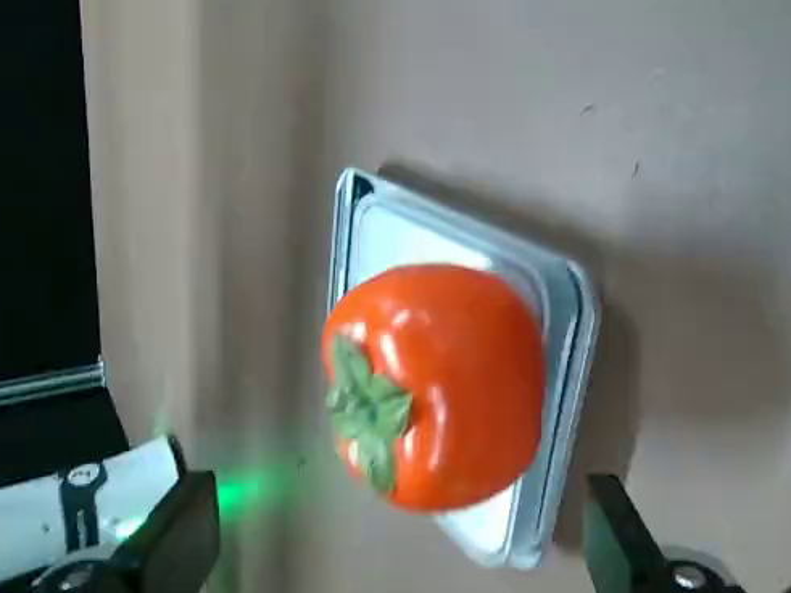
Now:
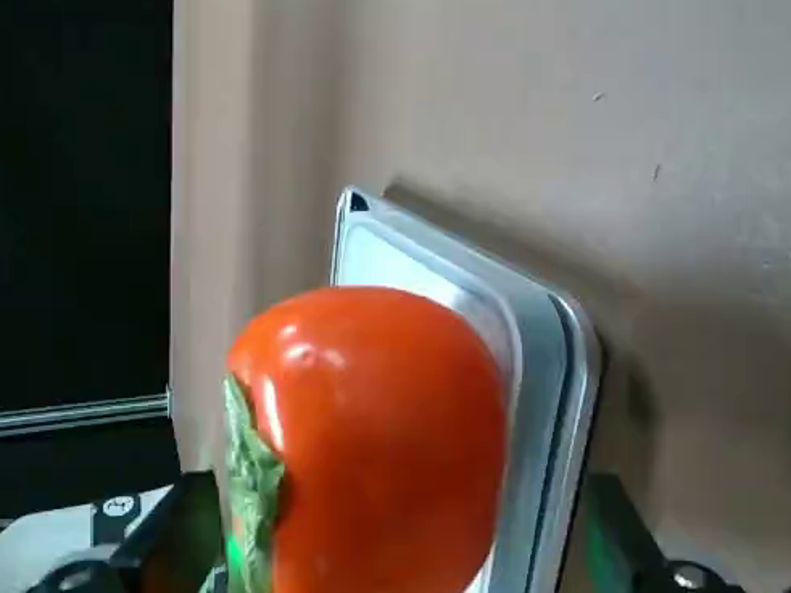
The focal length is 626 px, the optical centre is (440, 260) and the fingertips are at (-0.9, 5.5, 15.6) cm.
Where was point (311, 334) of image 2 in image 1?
[408, 301]
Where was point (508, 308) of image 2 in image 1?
[537, 274]
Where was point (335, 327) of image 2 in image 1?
[423, 295]
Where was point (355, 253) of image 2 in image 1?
[373, 230]
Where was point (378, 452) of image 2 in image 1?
[466, 381]
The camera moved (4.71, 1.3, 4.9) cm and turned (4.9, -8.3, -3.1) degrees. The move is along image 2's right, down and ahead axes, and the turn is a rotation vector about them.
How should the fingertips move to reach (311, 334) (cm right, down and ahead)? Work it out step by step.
In image 1: (408, 301)
Lens distortion: small
With the camera's turn undone = (408, 301) rotated by (-4.9, 8.3, 3.1) degrees = (495, 356)
Disparity in x = 495 - 311 = 184 px
Pixels from centre = 495 - 440 = 55 px
Depth = (focal length * move right - pixels from centre * move ahead) / disparity = (626 * 4.71 - 55 * 4.9) / 184 = (2948.46 - 269.5) / 184 = 2678.96 / 184 = 14.6 cm
Right of the camera = (x - centre x) * depth / focal length = (311 - 440) * 14.6 / 626 = -3.0 cm
Down from the camera = (y - centre y) * depth / focal length = (334 - 260) * 14.6 / 626 = 1.7 cm
Offset = (right, down, depth) - fingertips = (-3.0, 1.7, 14.6) - (-0.9, 5.5, 15.6) = (-2.1, -3.8, -1.0) cm
Between the fingers? no
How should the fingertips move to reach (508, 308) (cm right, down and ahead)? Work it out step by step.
In image 1: (537, 274)
Lens distortion: small
With the camera's turn undone = (537, 274) rotated by (-4.9, 8.3, 3.1) degrees = (631, 337)
Disparity in x = 631 - 508 = 123 px
Pixels from centre = 631 - 440 = 191 px
Depth = (focal length * move right - pixels from centre * move ahead) / disparity = (626 * 4.71 - 191 * 4.9) / 123 = (2948.46 - 935.9) / 123 = 2012.56 / 123 = 16.4 cm
Right of the camera = (x - centre x) * depth / focal length = (508 - 440) * 16.4 / 626 = 1.8 cm
Down from the camera = (y - centre y) * depth / focal length = (308 - 260) * 16.4 / 626 = 1.3 cm
Offset = (right, down, depth) - fingertips = (1.8, 1.3, 16.4) - (-0.9, 5.5, 15.6) = (2.7, -4.2, 0.8) cm
Between the fingers? no
